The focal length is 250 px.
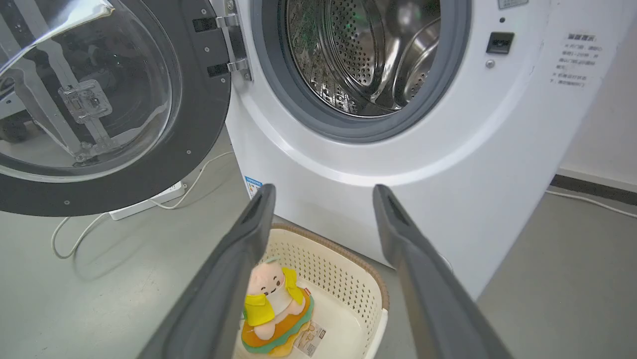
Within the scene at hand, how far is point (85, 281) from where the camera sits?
2.027 feet

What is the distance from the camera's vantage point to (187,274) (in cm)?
61.0

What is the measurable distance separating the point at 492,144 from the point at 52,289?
1018mm

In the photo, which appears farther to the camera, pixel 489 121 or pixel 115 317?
pixel 115 317

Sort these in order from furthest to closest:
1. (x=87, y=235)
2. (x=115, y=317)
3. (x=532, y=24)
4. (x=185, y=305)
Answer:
1. (x=87, y=235)
2. (x=115, y=317)
3. (x=532, y=24)
4. (x=185, y=305)

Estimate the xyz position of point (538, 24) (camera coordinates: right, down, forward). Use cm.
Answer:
(21.4, -14.7, 22.5)

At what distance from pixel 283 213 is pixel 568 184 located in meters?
0.850

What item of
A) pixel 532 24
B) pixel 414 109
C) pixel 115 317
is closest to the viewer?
pixel 532 24

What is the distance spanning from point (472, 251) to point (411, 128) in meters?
0.227

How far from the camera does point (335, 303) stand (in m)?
0.509

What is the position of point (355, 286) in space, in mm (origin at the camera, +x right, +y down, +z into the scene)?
(71, 208, 460)

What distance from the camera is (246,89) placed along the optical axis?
508 mm

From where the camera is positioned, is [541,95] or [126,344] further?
[126,344]

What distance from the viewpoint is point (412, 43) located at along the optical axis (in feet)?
2.031

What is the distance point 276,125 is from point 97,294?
617mm

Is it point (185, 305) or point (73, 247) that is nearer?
point (185, 305)

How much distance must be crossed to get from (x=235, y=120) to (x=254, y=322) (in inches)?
16.23

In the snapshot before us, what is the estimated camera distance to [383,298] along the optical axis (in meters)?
0.372

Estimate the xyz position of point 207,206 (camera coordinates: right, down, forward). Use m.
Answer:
(-0.369, 0.100, 0.819)

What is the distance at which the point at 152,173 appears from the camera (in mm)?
446

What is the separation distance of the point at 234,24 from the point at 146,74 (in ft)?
0.555

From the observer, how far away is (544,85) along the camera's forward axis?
238mm

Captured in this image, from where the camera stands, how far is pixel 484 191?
0.331 metres
